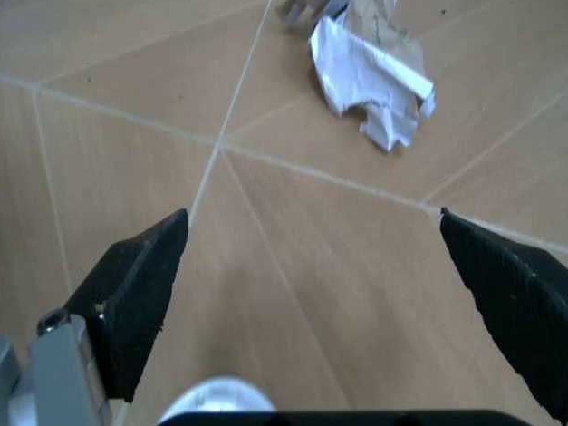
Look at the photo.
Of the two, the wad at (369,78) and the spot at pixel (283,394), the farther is the wad at (369,78).
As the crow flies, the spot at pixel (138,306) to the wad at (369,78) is 276 mm.
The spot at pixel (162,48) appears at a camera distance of 355 mm.
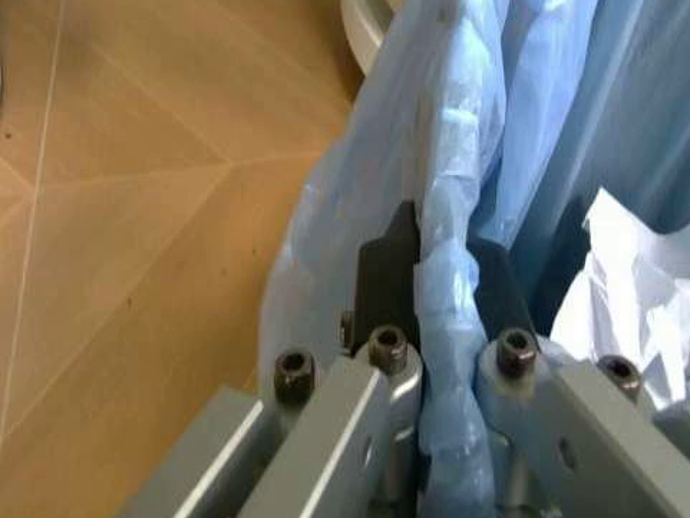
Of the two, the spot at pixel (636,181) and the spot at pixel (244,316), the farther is the spot at pixel (244,316).
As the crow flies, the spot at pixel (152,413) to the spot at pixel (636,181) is 398 mm.
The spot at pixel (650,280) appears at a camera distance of 155 mm.
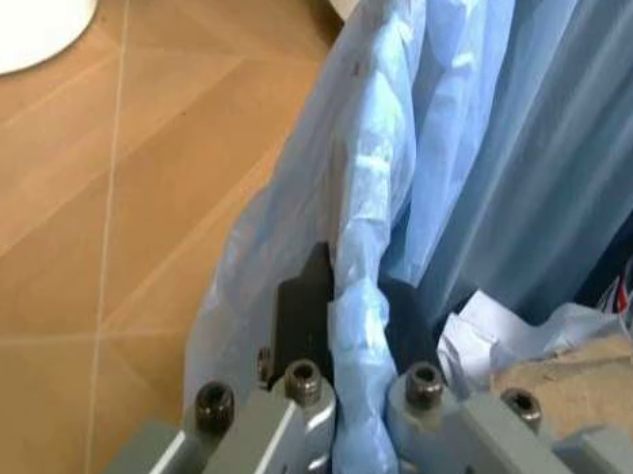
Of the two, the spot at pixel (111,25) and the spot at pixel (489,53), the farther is the spot at pixel (111,25).
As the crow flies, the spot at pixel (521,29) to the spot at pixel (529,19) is 3 mm.
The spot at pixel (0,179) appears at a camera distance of 529 mm.
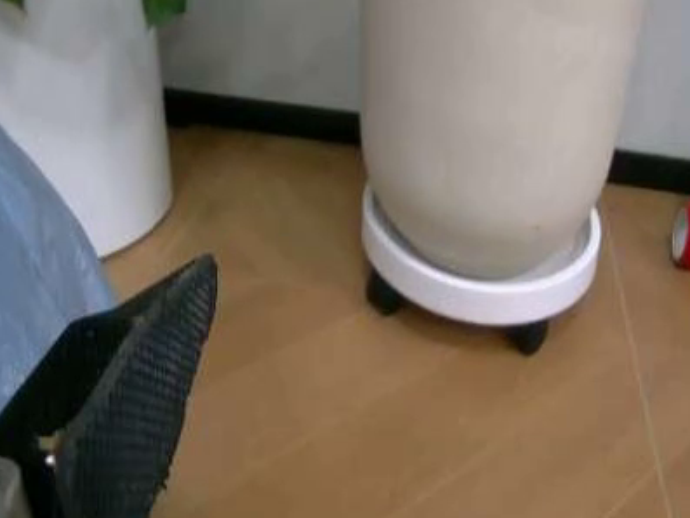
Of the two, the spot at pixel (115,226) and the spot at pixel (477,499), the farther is the spot at pixel (115,226).
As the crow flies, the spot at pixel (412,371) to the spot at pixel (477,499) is 186 mm.
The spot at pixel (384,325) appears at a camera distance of 878 mm.
